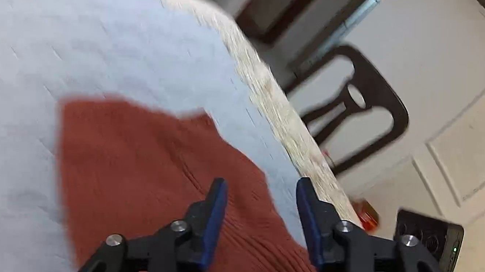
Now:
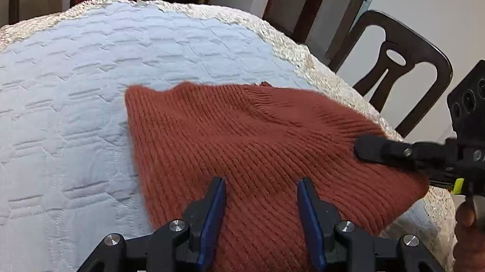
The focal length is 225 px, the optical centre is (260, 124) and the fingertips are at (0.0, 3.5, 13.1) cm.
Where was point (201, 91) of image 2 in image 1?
[135, 114]
